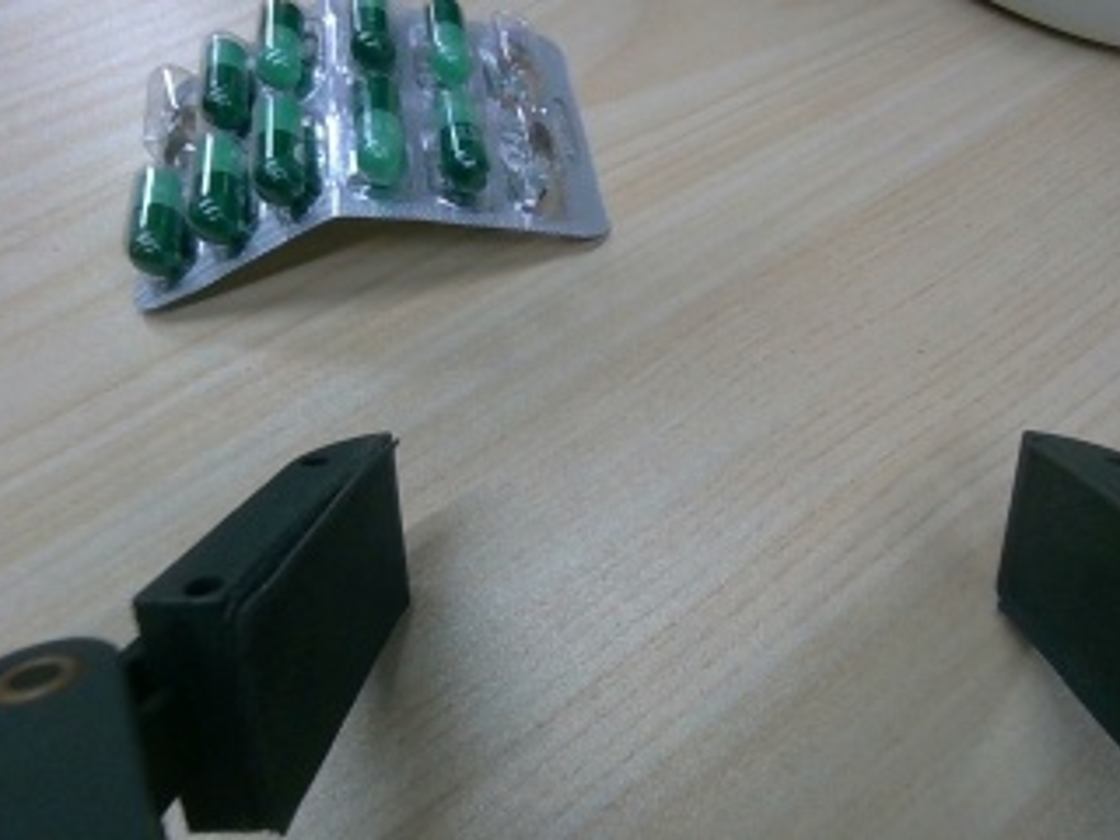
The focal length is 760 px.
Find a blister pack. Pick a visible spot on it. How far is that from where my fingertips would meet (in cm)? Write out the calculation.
Where the fingertips would meet: pixel (705, 470), depth ≈ 11.4 cm
Blister pack: pixel (390, 113), depth ≈ 12.1 cm
Ahead = object depth - fingertip depth = 12.1 - 11.4 = 0.7 cm
Right of the fingertips ≈ -5.0 cm
Down from the fingertips ≈ -5.6 cm
Total distance = sqrt(ahead^2 + right^2 + down^2) = sqrt(0.7^2 + (-5.0)^2 + (-5.6)^2) = 7.5 cm
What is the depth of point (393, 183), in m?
0.119
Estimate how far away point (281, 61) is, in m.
0.128
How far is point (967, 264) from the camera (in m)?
0.134
